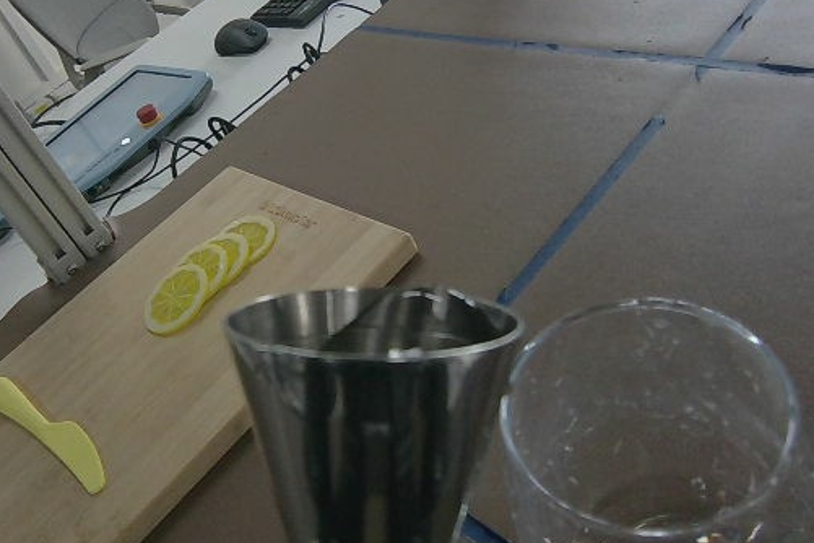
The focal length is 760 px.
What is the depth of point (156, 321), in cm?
56.2
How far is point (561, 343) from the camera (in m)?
0.201
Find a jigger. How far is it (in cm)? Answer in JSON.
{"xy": [376, 384], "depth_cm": 15.9}
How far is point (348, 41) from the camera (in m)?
0.855
